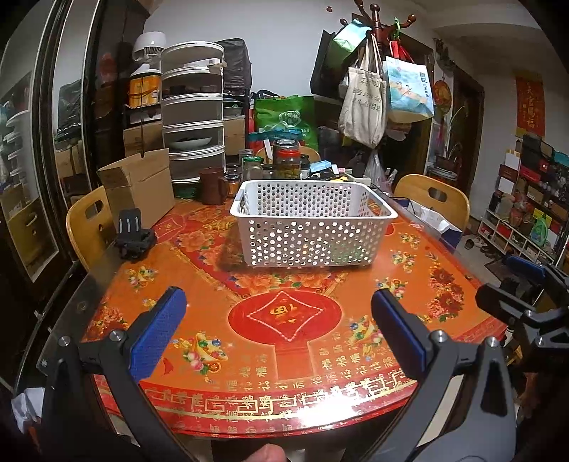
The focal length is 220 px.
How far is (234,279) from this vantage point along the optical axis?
0.40m

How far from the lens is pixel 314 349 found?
26.8 centimetres

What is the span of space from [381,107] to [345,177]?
41.2cm

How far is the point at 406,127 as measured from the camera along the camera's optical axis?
3.100 ft

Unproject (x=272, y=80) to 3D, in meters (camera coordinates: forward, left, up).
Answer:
(1.326, 0.042, 1.035)

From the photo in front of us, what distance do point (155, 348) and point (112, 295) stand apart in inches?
14.72

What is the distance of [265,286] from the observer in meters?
0.38

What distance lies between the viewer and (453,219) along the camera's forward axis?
67.0 cm

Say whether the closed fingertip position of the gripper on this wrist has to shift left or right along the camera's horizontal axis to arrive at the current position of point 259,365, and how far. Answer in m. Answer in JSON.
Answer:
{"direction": "left", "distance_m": 0.026}

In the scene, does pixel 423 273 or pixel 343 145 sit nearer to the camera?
pixel 423 273

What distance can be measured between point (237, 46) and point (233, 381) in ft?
4.55

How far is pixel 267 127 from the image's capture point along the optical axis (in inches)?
46.19

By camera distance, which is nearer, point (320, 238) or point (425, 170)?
point (320, 238)

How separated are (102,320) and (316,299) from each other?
38.5cm

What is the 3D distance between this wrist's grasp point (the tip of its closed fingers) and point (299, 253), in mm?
262

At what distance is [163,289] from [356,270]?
38.0 centimetres

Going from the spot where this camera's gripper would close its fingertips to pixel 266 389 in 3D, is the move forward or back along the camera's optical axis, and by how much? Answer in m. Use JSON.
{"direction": "forward", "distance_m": 0.082}

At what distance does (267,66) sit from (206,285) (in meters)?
1.54

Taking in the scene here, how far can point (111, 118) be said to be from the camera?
87.4cm

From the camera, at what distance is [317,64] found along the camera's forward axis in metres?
0.89

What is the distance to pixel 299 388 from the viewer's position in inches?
8.43

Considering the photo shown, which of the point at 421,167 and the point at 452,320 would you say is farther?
the point at 421,167

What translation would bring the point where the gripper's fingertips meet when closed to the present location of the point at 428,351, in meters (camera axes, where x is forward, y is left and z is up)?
(-0.075, -0.055, -0.012)

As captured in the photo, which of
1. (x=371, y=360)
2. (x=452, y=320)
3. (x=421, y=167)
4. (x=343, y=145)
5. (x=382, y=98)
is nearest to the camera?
(x=371, y=360)

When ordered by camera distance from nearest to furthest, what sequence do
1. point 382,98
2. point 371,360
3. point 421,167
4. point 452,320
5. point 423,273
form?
point 371,360 → point 452,320 → point 423,273 → point 382,98 → point 421,167

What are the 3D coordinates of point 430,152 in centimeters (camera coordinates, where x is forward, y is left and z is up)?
(189.0, -166.9, 78.9)

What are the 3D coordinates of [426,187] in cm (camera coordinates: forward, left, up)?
(81.0, -66.0, 16.7)
